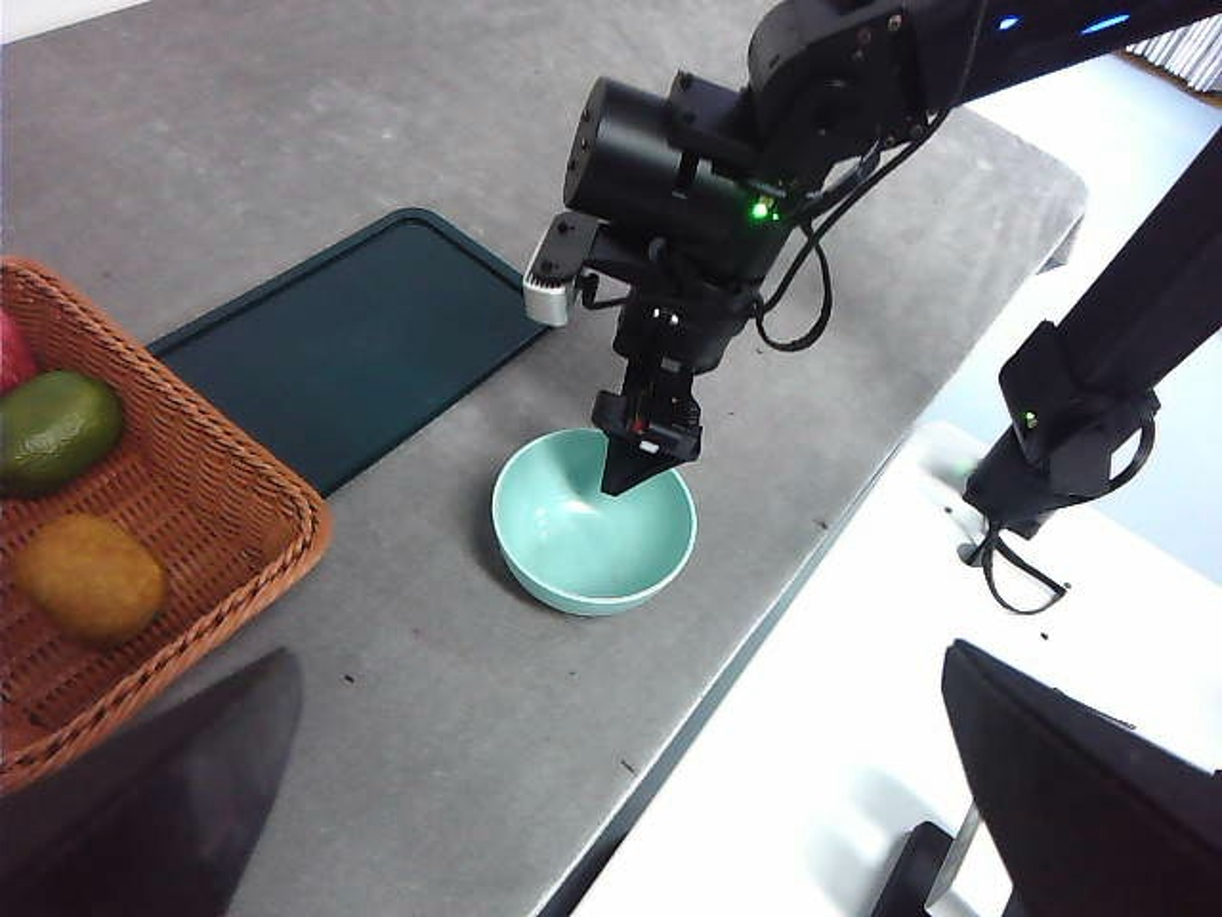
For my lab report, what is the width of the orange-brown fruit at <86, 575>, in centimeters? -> 7.0 centimeters
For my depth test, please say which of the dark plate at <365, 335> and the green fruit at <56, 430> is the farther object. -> the dark plate
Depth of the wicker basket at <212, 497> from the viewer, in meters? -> 0.492 meters
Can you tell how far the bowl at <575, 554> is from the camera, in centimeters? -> 54.3 centimeters
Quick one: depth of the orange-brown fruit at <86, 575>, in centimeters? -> 42.2 centimeters
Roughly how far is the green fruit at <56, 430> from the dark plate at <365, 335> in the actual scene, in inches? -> 8.1 inches
